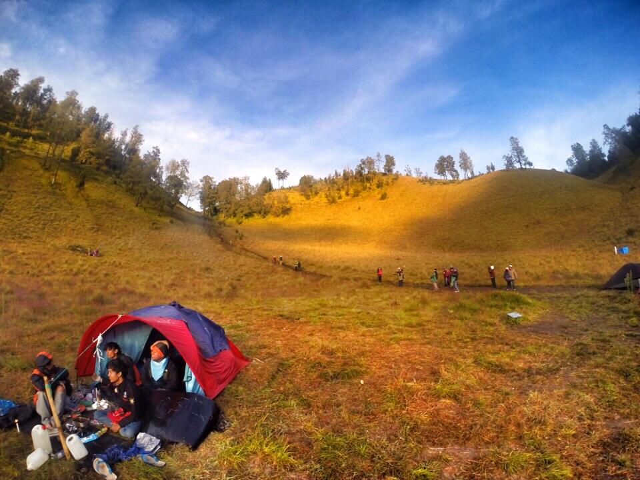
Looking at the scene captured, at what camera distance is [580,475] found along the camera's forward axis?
4836 millimetres

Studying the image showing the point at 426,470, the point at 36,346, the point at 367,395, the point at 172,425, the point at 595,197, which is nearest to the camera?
the point at 426,470

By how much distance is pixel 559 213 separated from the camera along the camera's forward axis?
62.4 m

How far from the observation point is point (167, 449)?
19.4ft

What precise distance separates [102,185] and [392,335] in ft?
237

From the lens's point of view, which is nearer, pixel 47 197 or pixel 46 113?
pixel 47 197

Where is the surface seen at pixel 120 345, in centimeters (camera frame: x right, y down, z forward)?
(-574, 304, 898)

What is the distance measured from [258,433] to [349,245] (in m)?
58.5

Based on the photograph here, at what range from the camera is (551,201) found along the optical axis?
224 ft

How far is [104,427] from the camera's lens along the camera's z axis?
6.48m

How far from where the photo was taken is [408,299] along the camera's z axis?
66.0 feet

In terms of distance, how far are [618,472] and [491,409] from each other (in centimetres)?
210

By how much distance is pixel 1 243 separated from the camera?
31.4 meters

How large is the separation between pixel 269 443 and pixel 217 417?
58.2 inches

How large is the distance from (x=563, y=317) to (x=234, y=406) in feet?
47.4

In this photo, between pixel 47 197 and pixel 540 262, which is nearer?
pixel 540 262

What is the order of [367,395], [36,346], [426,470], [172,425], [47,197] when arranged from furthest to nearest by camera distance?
[47,197], [36,346], [367,395], [172,425], [426,470]

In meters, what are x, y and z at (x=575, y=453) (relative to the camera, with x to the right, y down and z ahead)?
(4.28, 3.57, 5.24)

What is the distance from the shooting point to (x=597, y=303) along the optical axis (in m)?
16.1

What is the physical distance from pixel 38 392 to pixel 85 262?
2873 centimetres

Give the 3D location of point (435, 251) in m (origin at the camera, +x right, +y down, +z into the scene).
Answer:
(20.20, 2.05, 54.88)

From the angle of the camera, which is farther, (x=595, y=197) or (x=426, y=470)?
(x=595, y=197)

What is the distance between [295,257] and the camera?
160 ft
